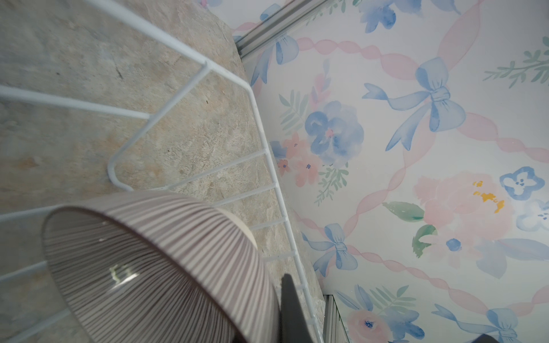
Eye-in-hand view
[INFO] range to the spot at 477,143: 0.399 metres
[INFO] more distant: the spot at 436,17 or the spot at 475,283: The spot at 475,283
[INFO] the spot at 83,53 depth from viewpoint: 0.159 metres
